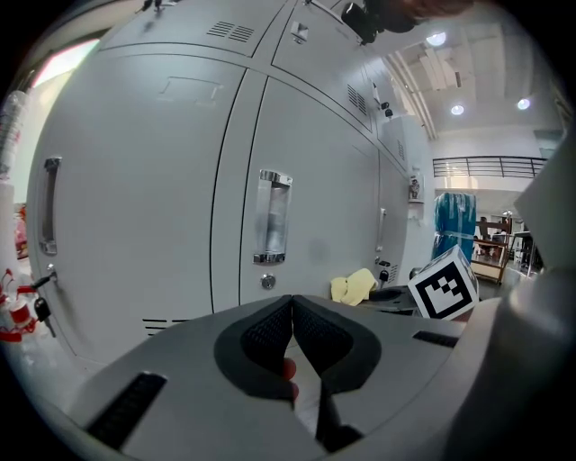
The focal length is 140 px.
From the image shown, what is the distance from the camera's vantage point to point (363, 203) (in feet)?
0.789

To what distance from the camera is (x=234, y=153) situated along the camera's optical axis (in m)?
0.121

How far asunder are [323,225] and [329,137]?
0.453ft

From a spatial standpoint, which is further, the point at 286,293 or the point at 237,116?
the point at 286,293

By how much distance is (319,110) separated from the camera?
166mm

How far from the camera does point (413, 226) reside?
15.80 inches

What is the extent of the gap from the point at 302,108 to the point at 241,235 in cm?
18.9

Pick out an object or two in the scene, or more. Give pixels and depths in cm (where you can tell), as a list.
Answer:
- recessed silver handle [273,215]: 15.1 cm
- small round lock [267,282]: 15.6 cm
- grey metal locker doors [145,199]

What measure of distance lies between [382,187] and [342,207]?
17.2cm

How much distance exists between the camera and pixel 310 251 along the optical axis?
184 millimetres

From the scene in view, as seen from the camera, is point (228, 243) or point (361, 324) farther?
point (228, 243)

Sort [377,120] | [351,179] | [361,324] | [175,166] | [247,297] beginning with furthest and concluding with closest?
[377,120], [351,179], [247,297], [175,166], [361,324]

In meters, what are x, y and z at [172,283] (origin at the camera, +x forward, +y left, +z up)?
(0.102, 0.112, -0.051)

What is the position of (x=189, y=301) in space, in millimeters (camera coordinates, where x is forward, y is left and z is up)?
(111, 102, -73)

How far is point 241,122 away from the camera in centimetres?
11.8

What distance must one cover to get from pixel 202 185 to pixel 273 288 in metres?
0.138

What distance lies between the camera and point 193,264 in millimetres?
112

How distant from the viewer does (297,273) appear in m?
0.177
